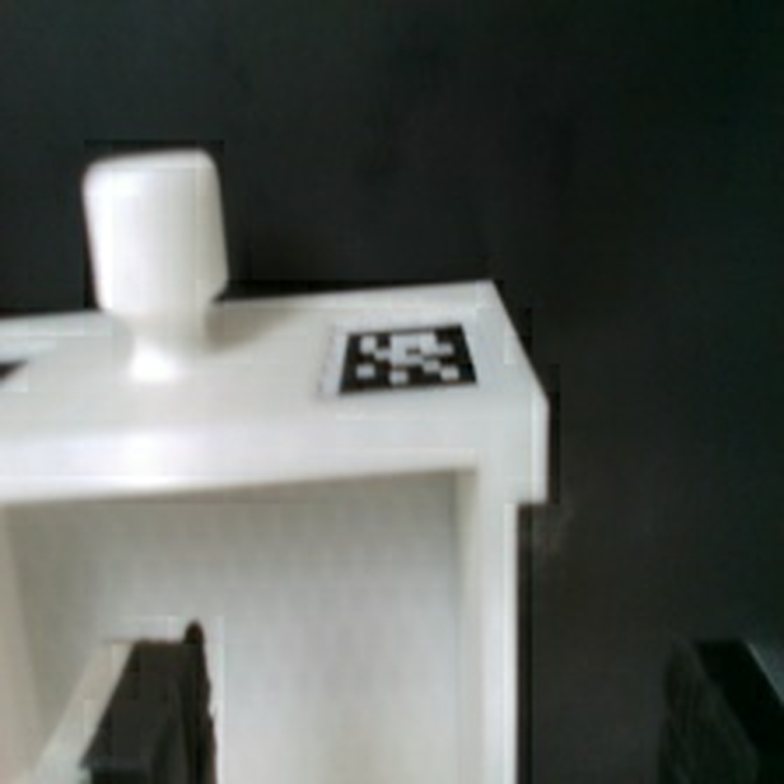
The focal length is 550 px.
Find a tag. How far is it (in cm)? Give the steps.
Position in the image: (411, 355)
Edges: (346, 361), (468, 353)
Span in pixels = sqrt((468 - 346)^2 + (361 - 353)^2) = 122 px
Real span ≈ 1.9 cm
Distance from the camera = focal length * real span / span in pixels = 550 * 1.9 / 122 = 8.6 cm
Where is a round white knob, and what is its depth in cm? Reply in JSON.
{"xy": [152, 253], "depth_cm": 8.0}
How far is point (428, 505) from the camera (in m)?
0.120
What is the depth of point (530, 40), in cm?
10.3
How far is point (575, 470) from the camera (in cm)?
12.0
